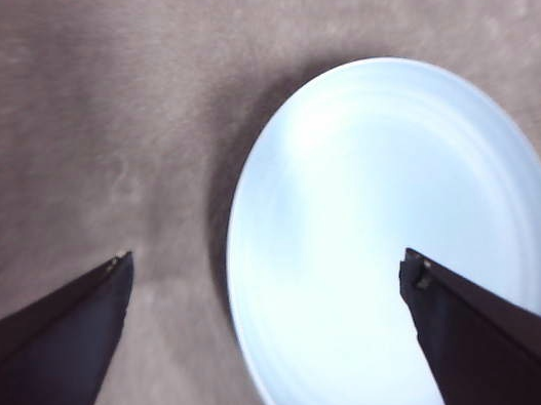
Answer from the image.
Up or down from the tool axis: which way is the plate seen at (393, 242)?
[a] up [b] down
[b]
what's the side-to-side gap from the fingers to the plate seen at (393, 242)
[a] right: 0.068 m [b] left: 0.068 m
[a]
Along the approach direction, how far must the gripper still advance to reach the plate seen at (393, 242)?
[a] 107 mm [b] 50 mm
[a]
